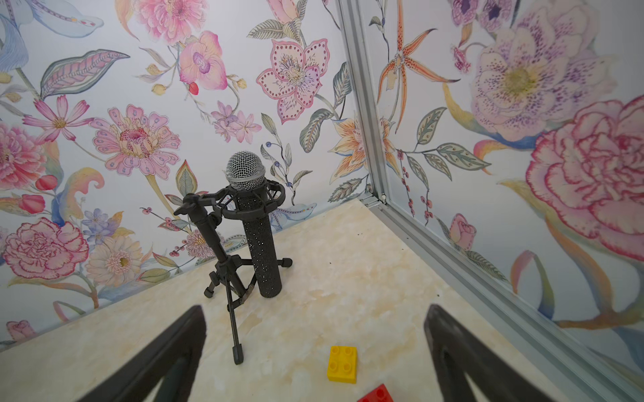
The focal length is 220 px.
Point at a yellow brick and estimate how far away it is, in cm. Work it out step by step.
Location: (342, 364)
Edge pixels: (328, 363), (356, 365)
Span in pixels = √((356 - 328)² + (365 - 363)²) = 28 px
Real span ≈ 3.2 cm
Distance from the camera = focal length × real span / span in pixels = 220 × 3.2 / 28 = 25.1 cm
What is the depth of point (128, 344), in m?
0.393
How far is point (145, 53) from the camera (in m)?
0.414
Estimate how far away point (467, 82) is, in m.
0.295
